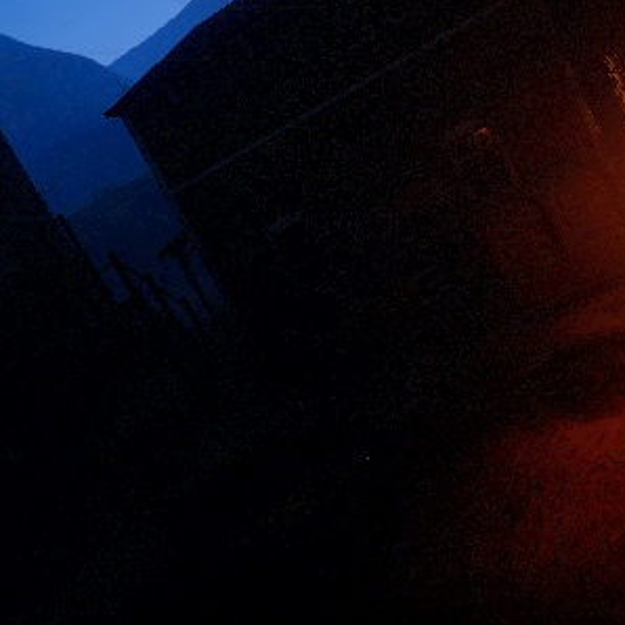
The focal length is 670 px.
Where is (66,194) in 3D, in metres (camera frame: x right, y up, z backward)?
(-26.15, 12.44, -67.07)

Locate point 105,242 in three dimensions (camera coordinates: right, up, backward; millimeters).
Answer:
(-12433, 4158, -38277)

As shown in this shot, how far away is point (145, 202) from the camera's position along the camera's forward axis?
42083 mm

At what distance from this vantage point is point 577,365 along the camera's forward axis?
10.5 m

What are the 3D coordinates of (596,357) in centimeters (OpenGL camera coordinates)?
(396, -65, -1053)

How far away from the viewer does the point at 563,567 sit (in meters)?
7.13

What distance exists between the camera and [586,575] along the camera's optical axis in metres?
6.92

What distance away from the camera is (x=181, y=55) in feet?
45.6

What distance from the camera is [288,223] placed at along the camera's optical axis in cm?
1454

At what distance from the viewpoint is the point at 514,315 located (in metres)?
13.1

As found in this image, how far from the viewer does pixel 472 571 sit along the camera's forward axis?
24.9 feet

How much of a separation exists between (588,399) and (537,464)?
1381 millimetres

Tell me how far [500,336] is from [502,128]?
13.9 feet

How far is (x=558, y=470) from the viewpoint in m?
8.54

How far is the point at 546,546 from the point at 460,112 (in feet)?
29.3
